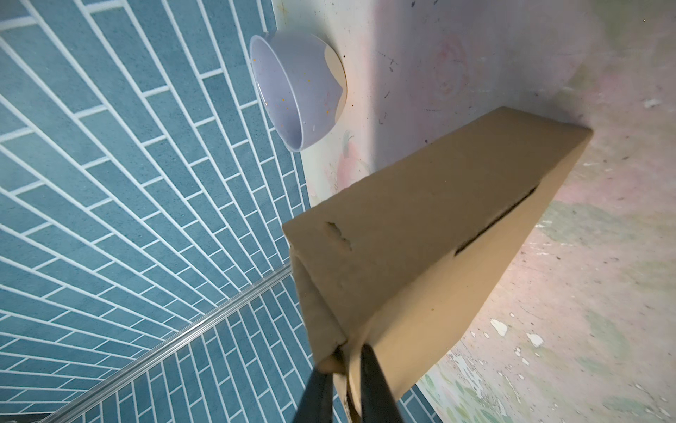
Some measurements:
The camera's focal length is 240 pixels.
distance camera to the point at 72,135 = 0.330 m
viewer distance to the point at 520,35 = 0.133 m
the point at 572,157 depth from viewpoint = 0.124 m
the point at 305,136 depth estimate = 0.265 m
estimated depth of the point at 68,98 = 0.307 m
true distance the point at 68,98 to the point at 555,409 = 0.659 m
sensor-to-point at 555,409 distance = 0.241 m
